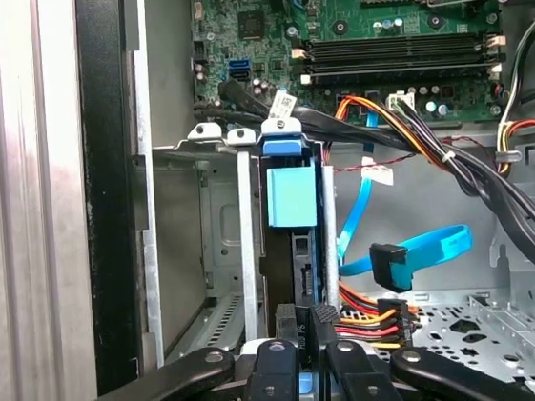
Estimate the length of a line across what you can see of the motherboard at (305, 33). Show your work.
Real size ≈ 24.0 cm
Edges: (194, 33), (500, 33)
Size in the image = 500 - 194 = 306 px
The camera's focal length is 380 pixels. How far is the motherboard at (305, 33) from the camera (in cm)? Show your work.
Depth = focal length * real size / size in the image = 380 * 24.0 / 306 = 29.8 cm
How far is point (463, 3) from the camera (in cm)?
29.3
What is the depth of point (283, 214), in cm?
16.6
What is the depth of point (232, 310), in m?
0.275
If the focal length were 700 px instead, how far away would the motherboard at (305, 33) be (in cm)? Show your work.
Depth = focal length * real size / size in the image = 700 * 24.0 / 306 = 54.9 cm
